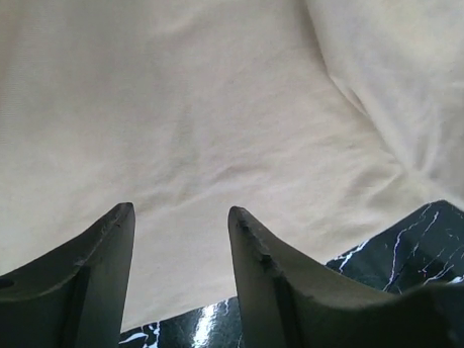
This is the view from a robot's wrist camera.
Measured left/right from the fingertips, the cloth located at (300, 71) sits 0.063 metres right.
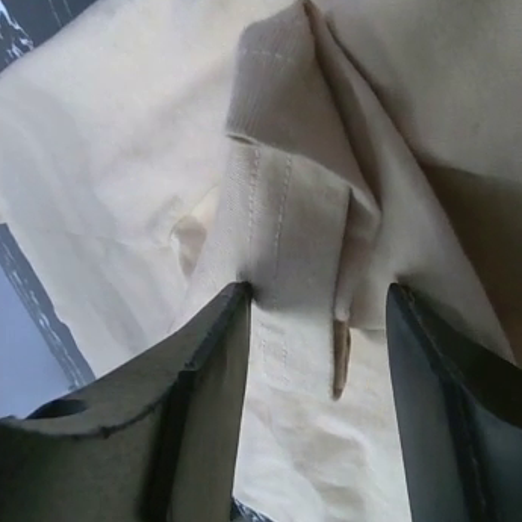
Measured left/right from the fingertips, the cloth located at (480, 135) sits 0.031 metres right.
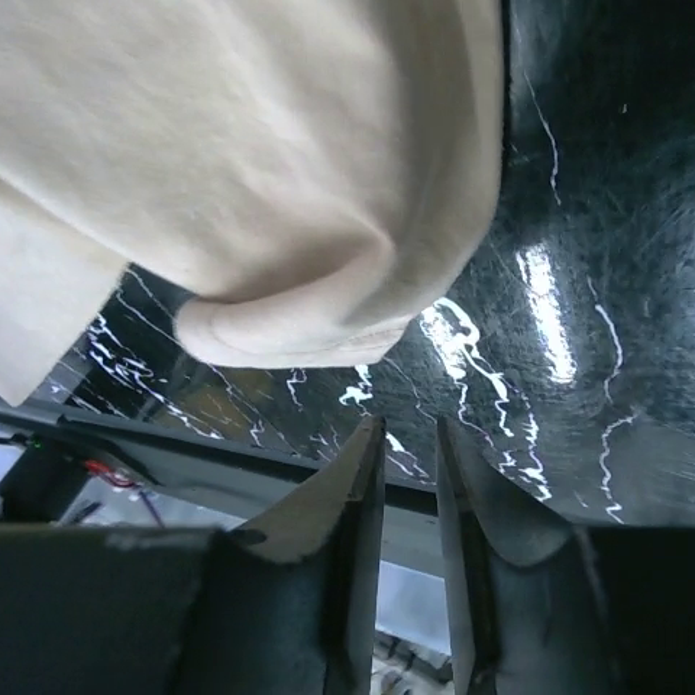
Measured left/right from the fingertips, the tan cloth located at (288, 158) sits 0.025 metres left.
